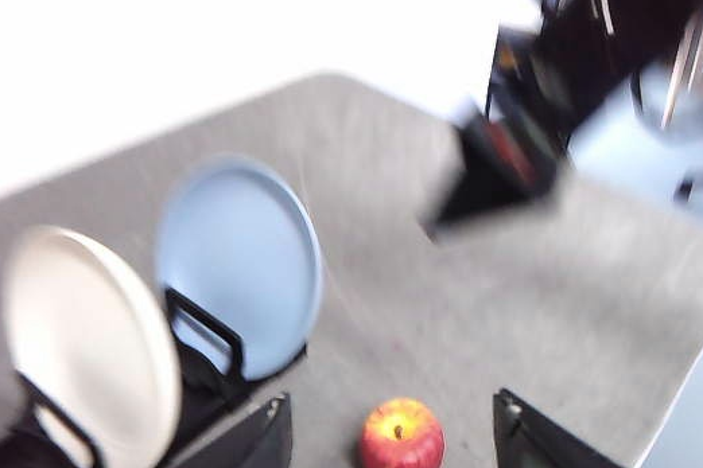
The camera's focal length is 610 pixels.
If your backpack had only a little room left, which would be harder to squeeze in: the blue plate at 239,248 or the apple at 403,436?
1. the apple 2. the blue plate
2. the blue plate
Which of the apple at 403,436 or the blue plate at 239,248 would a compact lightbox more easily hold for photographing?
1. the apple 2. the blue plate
1. the apple
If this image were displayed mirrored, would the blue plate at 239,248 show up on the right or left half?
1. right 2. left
1. right
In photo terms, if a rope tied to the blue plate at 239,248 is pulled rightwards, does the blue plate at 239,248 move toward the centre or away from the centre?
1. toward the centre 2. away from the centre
1. toward the centre
